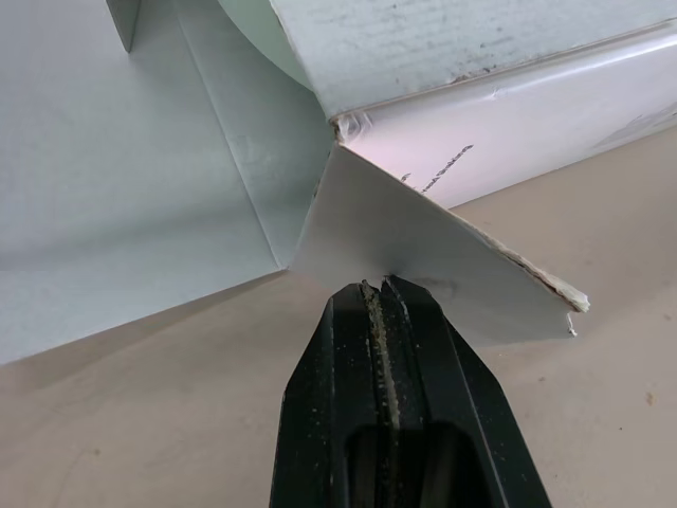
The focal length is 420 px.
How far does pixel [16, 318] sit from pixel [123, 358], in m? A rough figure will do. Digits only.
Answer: 0.03
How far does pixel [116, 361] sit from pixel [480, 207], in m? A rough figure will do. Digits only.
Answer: 0.14
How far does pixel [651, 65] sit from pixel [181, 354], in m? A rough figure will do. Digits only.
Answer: 0.15
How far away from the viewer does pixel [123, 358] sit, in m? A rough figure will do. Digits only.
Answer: 0.12
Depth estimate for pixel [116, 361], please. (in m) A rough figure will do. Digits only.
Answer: 0.12
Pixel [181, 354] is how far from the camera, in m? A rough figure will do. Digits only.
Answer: 0.13
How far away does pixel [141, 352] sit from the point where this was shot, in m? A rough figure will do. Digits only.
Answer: 0.12
